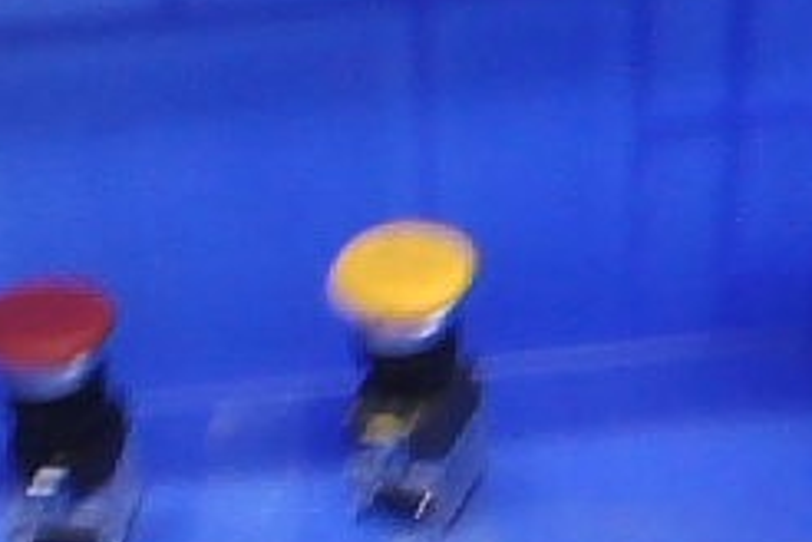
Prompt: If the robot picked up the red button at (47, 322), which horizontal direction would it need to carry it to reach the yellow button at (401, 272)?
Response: right

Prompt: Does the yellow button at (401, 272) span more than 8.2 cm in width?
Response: No.

